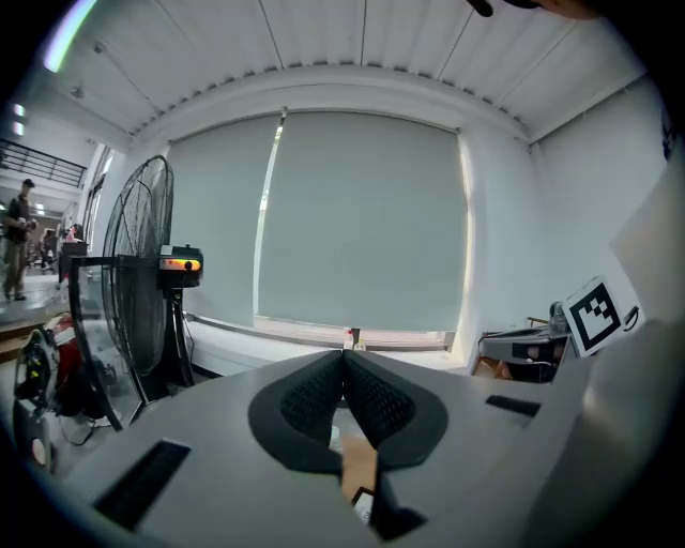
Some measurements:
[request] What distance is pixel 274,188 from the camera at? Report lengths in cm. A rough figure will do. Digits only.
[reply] 137
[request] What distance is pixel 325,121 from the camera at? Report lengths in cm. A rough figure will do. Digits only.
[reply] 135
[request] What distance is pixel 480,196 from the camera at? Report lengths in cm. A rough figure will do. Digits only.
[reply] 127
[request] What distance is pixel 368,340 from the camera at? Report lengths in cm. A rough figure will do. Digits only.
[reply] 158
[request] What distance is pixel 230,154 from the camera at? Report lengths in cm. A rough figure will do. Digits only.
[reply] 135
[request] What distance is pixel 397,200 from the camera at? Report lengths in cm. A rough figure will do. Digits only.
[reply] 140
